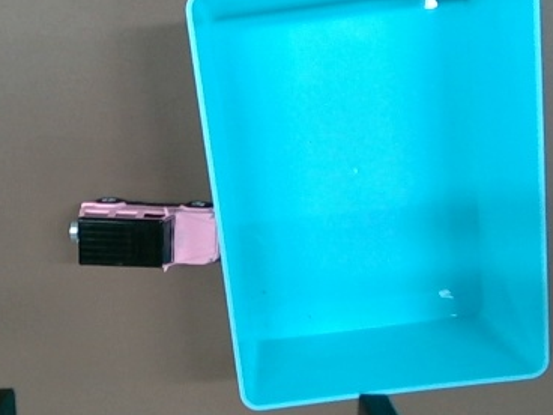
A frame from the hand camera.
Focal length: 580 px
Question: Which way is the pink jeep toy, left or right of the gripper jaws?
Answer: left

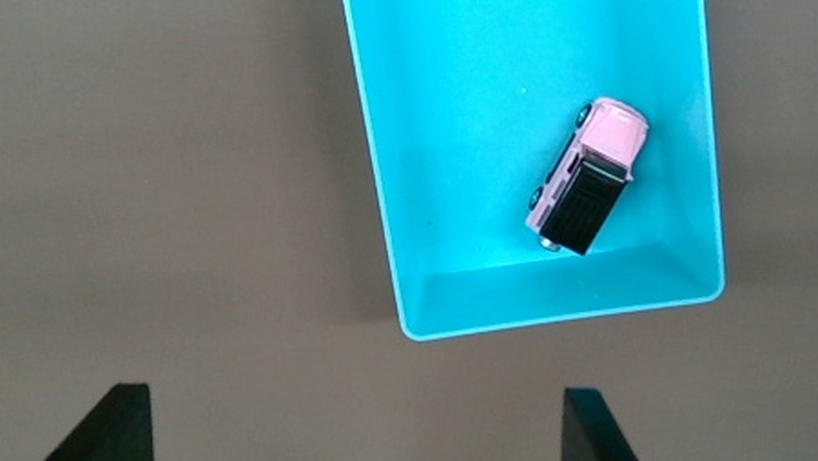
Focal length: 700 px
Question: Which way is the pink jeep toy, left or right of the gripper jaws?
Answer: right

